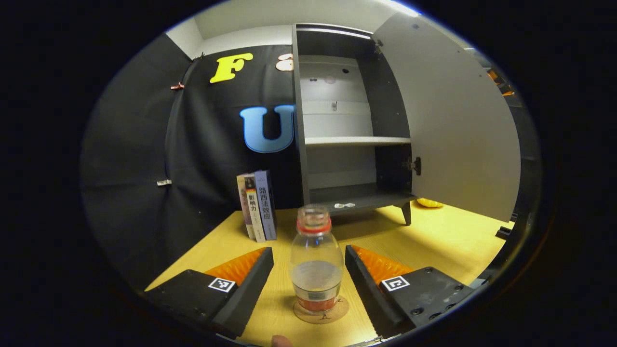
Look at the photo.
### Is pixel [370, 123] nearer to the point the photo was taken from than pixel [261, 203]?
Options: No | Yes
No

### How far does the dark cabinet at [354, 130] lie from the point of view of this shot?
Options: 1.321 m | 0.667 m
0.667 m

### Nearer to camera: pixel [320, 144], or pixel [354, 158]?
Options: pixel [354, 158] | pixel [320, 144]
pixel [320, 144]

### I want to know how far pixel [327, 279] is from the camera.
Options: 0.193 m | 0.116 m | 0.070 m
0.116 m

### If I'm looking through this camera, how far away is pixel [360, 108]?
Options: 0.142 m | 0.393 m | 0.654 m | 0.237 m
0.654 m

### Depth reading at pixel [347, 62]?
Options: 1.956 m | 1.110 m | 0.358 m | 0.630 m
0.630 m

